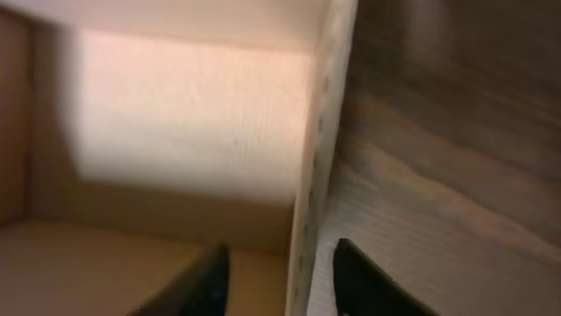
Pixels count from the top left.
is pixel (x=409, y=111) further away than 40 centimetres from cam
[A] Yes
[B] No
[B] No
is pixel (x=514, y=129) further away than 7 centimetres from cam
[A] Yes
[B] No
[A] Yes
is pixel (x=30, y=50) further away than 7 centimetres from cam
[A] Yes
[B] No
[A] Yes
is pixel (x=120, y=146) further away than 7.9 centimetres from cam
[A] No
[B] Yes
[B] Yes
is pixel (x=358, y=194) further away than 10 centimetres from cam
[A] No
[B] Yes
[B] Yes
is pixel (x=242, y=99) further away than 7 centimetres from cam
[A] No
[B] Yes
[B] Yes
